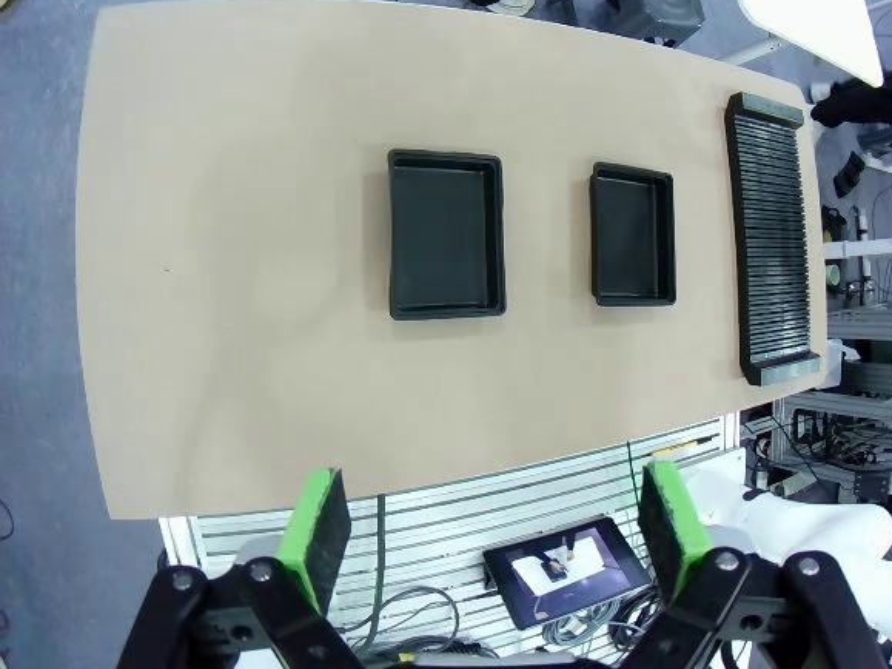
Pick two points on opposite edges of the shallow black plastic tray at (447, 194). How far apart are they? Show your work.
True size ≈ 12.7 cm
Edges: (394, 235), (502, 234)
Apparent size = √((502 − 394)² + (235 − 234)²) = 108 px
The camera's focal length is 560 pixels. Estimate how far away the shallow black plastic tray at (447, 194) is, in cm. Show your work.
Distance = focal length × true size / apparent size = 560 × 12.7 / 108 = 65.9 cm
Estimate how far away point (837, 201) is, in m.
2.461
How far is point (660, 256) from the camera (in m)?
0.773
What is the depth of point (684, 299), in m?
0.806
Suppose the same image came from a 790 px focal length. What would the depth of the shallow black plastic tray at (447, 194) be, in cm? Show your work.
Distance = focal length × true size / apparent size = 790 × 12.7 / 108 = 92.9 cm
